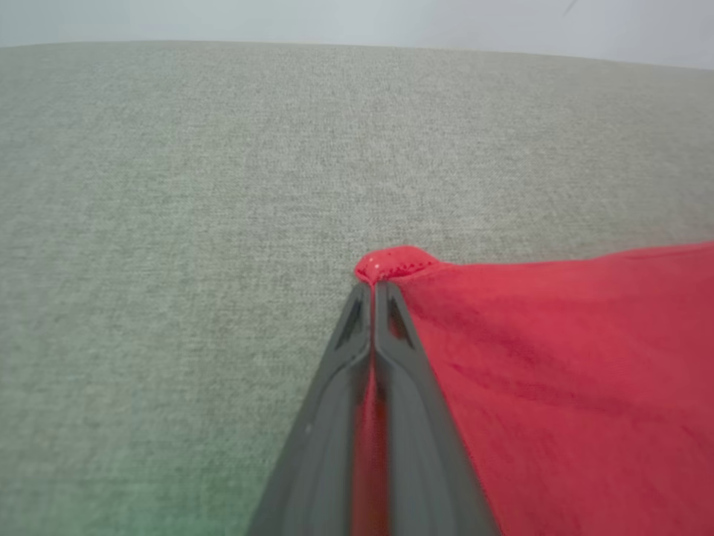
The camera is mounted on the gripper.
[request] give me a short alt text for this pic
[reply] gripper pinching a red cloth on a grey surface
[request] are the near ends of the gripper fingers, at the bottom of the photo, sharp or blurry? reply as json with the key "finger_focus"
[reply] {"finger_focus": "blurry"}
[request] Could you estimate how far the point near column 636, row 358 is from the camera?
[reply] Approximately 95 millimeters.
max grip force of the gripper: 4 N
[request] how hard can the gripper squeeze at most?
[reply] 4 N
[request] If I'm looking through this camera, how far away is pixel column 154, row 59?
[reply] Approximately 211 millimeters.
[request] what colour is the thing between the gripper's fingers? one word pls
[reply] red
